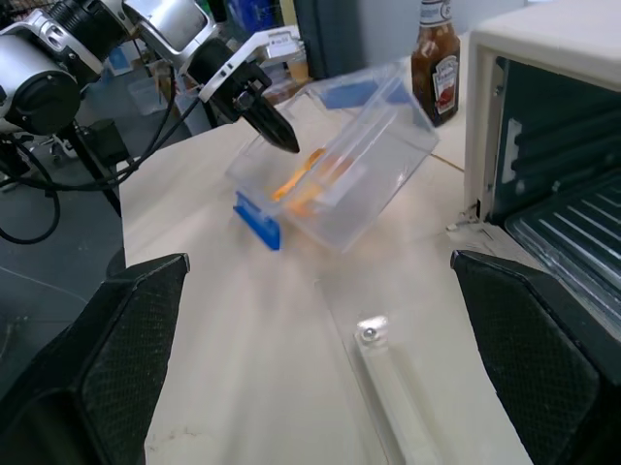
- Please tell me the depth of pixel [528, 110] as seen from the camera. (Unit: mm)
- 269 millimeters
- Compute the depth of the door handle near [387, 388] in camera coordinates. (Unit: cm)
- 25.7 centimeters
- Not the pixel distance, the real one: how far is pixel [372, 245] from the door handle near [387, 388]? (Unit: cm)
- 15.1 centimeters
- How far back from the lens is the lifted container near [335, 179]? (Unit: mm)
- 314 millimeters
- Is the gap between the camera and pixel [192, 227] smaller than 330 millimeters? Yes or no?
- No
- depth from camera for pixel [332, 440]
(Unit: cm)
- 24.5 centimeters
